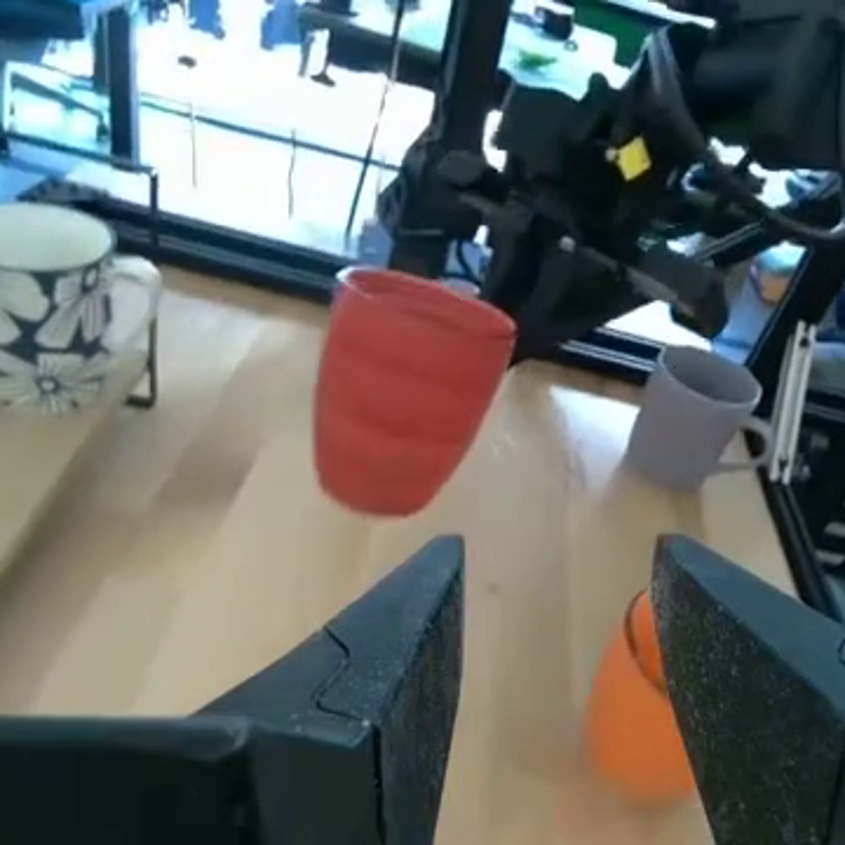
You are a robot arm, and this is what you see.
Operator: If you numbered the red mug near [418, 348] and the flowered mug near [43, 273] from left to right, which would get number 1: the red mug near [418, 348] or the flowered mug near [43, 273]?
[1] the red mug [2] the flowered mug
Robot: 2
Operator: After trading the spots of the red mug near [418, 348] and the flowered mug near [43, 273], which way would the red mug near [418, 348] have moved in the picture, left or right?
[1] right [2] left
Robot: 2
